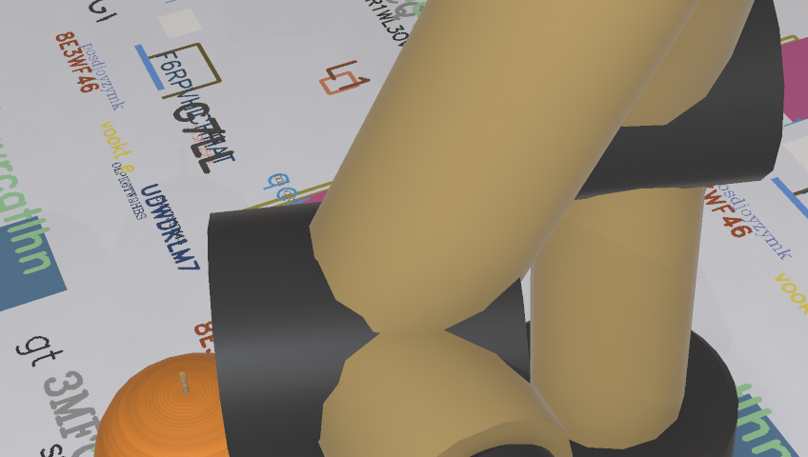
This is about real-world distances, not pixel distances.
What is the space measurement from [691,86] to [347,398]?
0.492ft

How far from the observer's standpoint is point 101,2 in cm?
97.4

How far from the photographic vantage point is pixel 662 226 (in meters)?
0.586

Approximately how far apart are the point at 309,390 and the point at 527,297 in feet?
1.038

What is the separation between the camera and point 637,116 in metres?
0.533

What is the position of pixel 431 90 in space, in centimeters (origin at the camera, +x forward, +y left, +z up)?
(43.7, -0.7, 3.6)

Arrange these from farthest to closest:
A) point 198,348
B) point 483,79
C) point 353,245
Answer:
point 198,348, point 353,245, point 483,79

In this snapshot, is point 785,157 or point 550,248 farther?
point 785,157

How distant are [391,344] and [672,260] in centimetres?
16.6

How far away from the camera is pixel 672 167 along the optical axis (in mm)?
554

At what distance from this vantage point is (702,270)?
786 millimetres

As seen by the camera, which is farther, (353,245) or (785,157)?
(785,157)

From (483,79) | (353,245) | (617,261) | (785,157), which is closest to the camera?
(483,79)

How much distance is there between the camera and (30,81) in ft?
3.022

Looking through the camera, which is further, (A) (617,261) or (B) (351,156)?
(A) (617,261)

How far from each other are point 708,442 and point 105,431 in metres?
0.240

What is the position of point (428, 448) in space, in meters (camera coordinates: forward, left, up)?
(0.449, -0.007, -0.060)

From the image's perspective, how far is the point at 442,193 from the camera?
445 millimetres

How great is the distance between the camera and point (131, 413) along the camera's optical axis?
64.2cm

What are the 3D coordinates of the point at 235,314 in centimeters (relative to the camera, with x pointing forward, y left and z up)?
(47.4, 4.8, -2.5)

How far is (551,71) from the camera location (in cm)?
41.9

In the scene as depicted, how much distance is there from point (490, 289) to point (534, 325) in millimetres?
188

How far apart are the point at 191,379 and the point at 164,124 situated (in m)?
0.270
